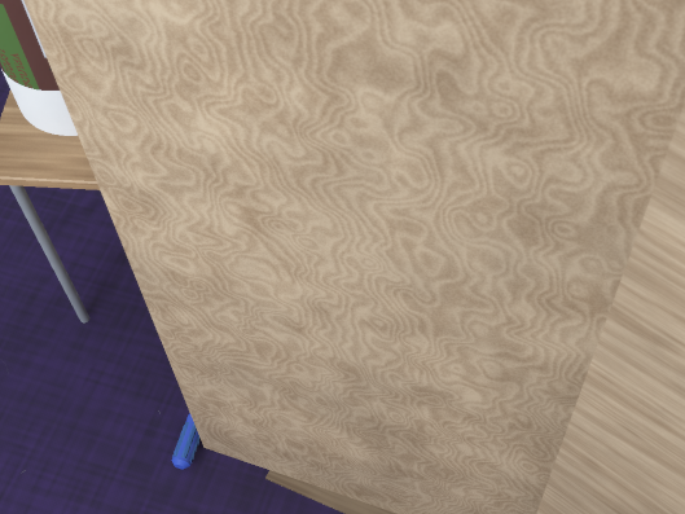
(1) Which lies at the greater depth: the point at (x=503, y=474) or the point at (x=61, y=234)? Reply in plain English.
Solution: The point at (x=61, y=234), by depth.
(2) At what distance from the camera does the point at (x=172, y=424) appear, in inches? Reply in plain English.
Solution: About 29.0in from the camera.
(3) What depth does the camera see the point at (x=263, y=42) at, in inches? Reply in plain English.
Solution: Somewhere near 13.6in.
